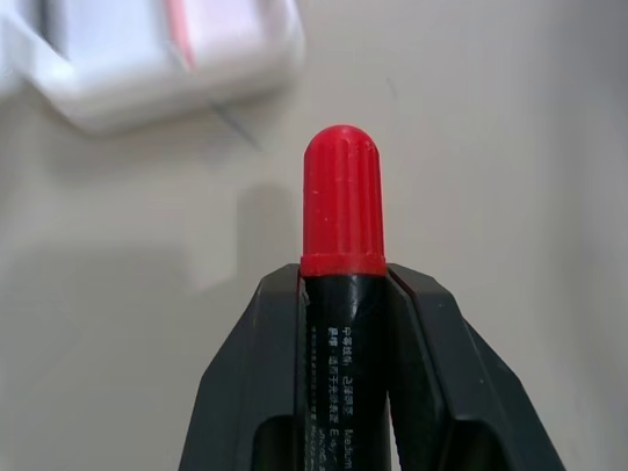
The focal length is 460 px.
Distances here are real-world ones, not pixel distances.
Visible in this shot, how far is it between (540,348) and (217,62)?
12.5cm

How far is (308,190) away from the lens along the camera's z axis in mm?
98

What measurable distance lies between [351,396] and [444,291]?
2.5 centimetres

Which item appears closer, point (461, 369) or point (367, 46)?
point (461, 369)

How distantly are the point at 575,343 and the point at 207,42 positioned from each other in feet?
0.452

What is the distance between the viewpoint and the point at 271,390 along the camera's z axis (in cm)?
6.1

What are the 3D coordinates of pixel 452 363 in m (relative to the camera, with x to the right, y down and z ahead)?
(0.020, 0.018, 0.064)

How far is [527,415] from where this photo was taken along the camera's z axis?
0.060 m

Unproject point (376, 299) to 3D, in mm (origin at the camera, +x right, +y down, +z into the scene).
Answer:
(12, 12, 87)

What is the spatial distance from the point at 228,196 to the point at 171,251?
0.92 inches

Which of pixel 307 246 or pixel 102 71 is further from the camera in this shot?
pixel 102 71

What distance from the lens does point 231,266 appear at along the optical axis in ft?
0.427

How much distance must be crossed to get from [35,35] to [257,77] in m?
0.066

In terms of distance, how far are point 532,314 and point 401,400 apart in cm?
5.5

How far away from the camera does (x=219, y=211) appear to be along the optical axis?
137 mm

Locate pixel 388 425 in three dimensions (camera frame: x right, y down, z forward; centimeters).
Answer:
(1.4, 3.6, 8.5)

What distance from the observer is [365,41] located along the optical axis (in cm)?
14.8

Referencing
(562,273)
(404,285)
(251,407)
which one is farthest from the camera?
(562,273)

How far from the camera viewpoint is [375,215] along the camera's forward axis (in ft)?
0.307

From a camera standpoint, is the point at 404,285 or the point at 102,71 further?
the point at 102,71

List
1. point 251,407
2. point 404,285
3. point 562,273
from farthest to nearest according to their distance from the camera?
point 562,273 > point 404,285 > point 251,407

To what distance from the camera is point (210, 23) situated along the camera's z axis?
0.154 meters

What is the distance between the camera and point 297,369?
6.4 cm
